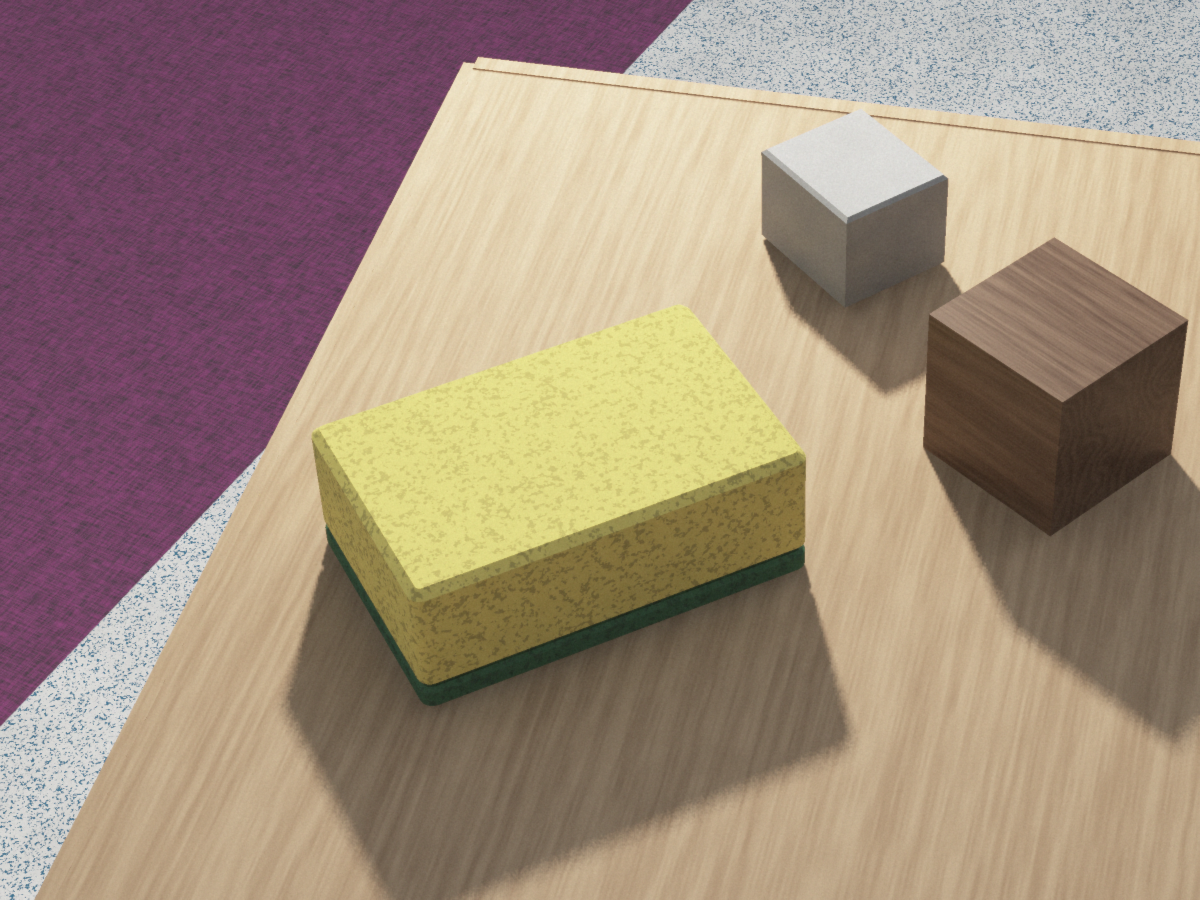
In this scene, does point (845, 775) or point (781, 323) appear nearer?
point (845, 775)

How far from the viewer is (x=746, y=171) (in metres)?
0.752

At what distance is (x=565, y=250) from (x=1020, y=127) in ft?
0.432

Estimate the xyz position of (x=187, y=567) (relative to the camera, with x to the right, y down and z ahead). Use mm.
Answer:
(-203, 58, 1377)

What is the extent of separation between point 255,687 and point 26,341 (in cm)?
205.9

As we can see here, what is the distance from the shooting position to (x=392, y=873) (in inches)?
22.85

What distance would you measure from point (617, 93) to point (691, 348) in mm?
157

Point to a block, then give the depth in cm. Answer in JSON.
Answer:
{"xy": [1052, 384], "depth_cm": 62.1}

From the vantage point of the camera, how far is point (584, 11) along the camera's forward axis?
2986mm

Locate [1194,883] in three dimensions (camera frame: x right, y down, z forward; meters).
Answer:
(0.121, 0.088, 0.569)

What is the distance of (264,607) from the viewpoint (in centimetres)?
63.9

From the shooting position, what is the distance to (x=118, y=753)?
608 mm

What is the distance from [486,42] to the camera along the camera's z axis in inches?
116.19

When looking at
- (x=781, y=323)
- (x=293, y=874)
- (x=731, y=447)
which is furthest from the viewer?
(x=781, y=323)

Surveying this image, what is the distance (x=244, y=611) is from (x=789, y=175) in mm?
179

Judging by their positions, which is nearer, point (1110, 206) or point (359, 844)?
point (359, 844)

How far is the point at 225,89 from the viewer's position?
2.909 m

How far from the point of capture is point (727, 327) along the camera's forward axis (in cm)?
70.4
